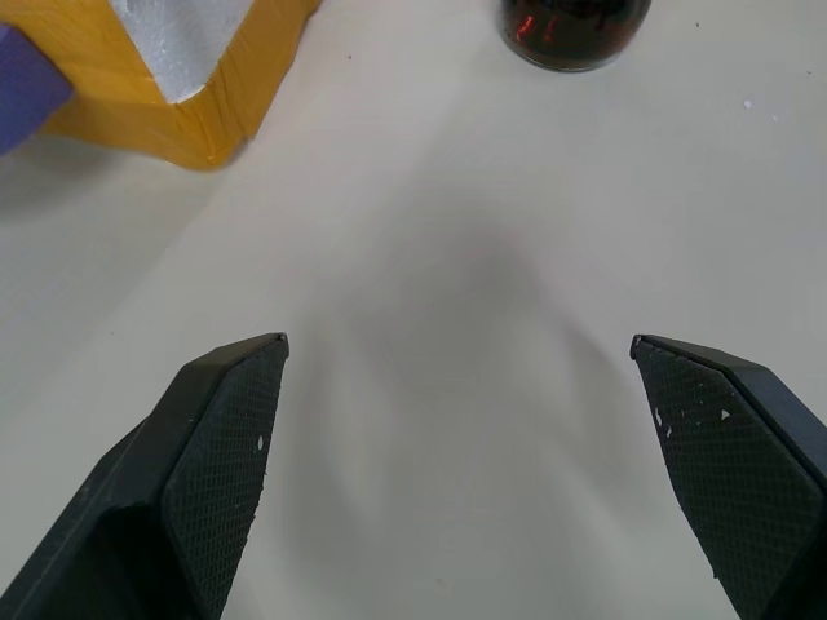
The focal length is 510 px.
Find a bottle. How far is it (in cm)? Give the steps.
Location: (564, 35)
Opposite edges: (504, 35), (633, 35)
Span in pixels = 633 - 504 = 129 px
Physical span ≈ 4.7 cm
Depth = focal length · physical span / span in pixels = 510 · 4.7 / 129 = 18.6 cm
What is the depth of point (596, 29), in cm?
18.1
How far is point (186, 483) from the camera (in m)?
0.06
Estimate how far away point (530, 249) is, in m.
0.16
